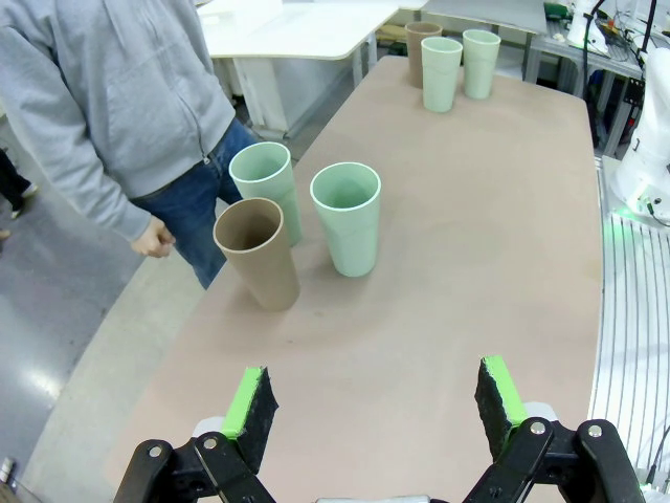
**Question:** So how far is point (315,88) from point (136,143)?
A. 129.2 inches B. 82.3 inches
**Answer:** B

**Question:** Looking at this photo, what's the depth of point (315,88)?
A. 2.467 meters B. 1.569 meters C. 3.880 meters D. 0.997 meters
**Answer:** A

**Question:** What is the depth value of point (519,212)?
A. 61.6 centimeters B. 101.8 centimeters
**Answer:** A

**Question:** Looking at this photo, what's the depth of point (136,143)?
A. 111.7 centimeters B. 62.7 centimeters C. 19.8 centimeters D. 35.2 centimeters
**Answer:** B

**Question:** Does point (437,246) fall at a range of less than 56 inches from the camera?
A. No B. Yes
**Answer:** B

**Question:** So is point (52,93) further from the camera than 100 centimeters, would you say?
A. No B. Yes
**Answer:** A

